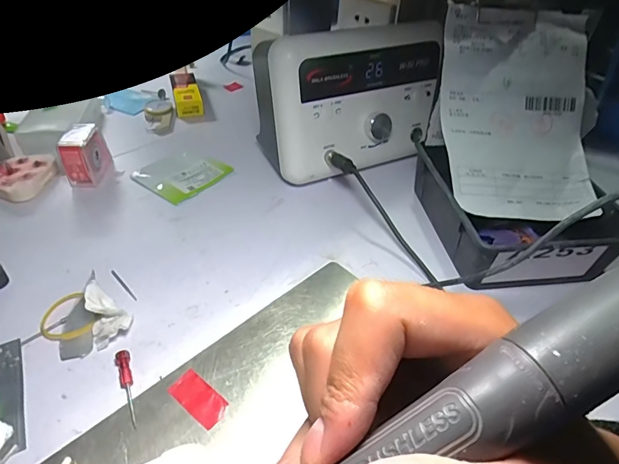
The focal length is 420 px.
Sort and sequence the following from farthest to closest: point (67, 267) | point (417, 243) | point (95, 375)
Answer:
point (417, 243)
point (67, 267)
point (95, 375)

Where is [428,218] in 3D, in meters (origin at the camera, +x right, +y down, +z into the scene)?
(0.128, -0.015, 0.457)

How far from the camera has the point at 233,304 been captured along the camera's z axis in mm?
359

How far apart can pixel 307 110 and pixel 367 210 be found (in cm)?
12.3

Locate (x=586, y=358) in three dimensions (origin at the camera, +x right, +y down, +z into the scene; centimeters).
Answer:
(7.3, 3.4, 11.2)

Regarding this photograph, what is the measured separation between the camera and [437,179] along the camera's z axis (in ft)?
1.33

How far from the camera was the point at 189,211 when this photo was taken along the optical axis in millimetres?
446

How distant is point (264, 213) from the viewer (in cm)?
45.2

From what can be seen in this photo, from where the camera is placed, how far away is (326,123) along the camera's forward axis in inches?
17.73

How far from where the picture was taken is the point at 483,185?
0.39 meters

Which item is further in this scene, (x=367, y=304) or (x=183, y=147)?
(x=183, y=147)

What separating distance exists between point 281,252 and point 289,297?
0.06m

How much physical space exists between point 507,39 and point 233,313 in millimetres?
366

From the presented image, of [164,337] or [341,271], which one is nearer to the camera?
[164,337]

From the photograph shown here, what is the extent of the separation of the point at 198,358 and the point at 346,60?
0.32m

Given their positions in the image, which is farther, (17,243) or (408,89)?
(408,89)

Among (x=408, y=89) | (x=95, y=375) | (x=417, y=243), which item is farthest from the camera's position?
(x=408, y=89)

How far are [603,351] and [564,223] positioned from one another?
177 millimetres

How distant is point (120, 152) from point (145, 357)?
306 mm

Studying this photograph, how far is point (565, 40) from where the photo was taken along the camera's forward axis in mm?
411

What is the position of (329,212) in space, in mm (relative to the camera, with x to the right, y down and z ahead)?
(21, -21, 458)

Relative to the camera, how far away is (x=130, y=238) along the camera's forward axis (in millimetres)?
414

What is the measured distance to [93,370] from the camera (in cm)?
30.8
